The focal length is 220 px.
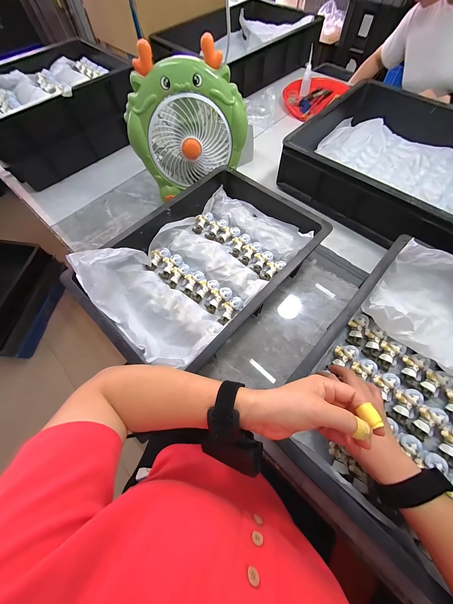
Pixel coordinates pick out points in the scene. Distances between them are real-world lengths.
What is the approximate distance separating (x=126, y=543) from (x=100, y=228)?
0.614 m

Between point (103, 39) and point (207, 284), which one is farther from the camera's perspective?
point (103, 39)

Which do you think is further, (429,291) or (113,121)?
(113,121)

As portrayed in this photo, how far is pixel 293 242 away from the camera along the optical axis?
475mm

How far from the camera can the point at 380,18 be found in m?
1.371

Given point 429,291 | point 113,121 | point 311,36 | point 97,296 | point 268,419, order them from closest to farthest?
point 268,419 < point 97,296 < point 429,291 < point 113,121 < point 311,36

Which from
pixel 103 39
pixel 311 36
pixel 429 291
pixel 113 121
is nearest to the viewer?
pixel 429 291

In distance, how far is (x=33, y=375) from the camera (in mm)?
1543

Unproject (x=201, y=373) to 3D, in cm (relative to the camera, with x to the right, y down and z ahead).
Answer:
(-4.6, 13.2, 39.9)

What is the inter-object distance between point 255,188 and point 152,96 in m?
0.257

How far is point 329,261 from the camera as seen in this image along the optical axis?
0.510m

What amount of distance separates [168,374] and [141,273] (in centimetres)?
23.4

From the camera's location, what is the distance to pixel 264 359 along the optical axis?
412 millimetres

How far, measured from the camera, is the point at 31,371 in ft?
4.991

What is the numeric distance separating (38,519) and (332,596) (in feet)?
0.829

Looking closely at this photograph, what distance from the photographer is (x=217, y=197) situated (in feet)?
1.742

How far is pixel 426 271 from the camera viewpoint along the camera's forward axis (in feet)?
1.324

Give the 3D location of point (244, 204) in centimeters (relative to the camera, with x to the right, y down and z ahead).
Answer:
(4.3, -23.8, 52.5)

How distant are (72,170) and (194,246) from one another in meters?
0.508

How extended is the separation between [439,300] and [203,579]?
0.531 metres

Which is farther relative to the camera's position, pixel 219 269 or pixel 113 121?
pixel 113 121

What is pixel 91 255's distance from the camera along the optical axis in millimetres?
379

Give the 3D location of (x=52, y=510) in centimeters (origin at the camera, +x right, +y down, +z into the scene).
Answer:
(-13.4, 16.1, 16.6)
